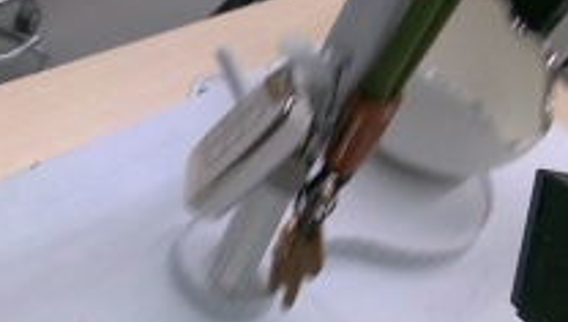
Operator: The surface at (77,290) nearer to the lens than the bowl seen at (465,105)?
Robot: yes
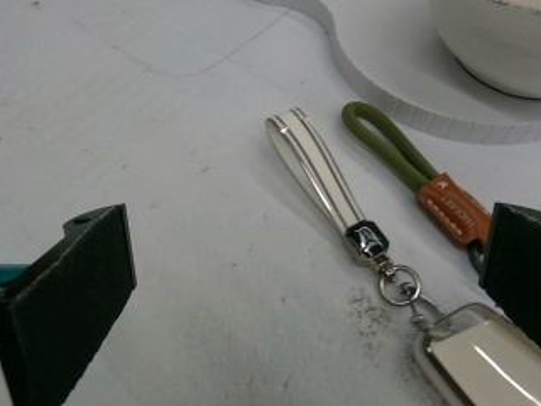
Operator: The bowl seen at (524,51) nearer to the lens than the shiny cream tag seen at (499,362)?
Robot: no
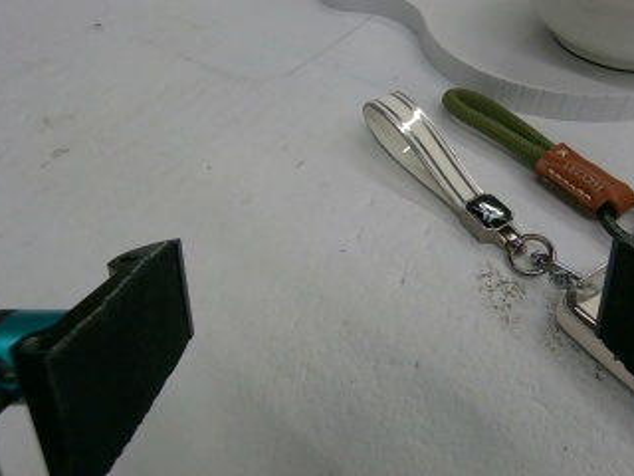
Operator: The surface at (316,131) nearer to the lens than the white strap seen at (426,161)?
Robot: no
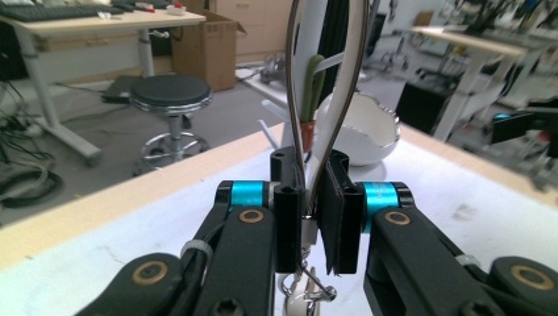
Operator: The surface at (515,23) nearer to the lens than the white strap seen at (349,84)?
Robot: no
